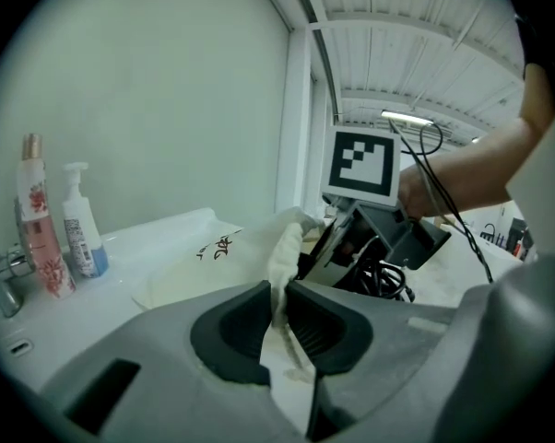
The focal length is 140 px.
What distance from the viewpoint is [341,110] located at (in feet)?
8.211

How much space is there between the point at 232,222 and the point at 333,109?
339.2cm

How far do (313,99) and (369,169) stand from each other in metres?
2.442

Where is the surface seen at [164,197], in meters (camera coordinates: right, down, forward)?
(-0.366, -0.074, 0.374)

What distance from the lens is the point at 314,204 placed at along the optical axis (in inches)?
82.68

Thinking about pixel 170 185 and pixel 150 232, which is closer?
pixel 150 232

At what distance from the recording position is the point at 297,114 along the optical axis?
3.084ft

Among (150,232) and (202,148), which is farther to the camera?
(202,148)

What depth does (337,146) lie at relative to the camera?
10.6cm

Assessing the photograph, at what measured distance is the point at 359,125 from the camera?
309.6 centimetres

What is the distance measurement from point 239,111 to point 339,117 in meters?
3.586

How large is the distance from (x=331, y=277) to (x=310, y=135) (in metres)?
2.212

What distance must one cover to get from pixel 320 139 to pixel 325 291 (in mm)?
2230

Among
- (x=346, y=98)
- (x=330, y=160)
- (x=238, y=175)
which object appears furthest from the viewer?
(x=346, y=98)

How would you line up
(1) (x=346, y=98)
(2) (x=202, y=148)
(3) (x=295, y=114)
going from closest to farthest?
1. (2) (x=202, y=148)
2. (3) (x=295, y=114)
3. (1) (x=346, y=98)

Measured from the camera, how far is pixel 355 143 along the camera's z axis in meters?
0.100

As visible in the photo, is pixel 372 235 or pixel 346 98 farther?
pixel 346 98

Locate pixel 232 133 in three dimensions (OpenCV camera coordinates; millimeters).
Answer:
(-215, -423, 577)

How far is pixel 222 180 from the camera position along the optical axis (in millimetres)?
601

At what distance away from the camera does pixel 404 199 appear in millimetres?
94

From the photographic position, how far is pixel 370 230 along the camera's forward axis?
0.374 ft

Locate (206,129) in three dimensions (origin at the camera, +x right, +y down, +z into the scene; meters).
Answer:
(-0.281, -0.358, 0.445)

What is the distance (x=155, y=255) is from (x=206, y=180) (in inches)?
14.82
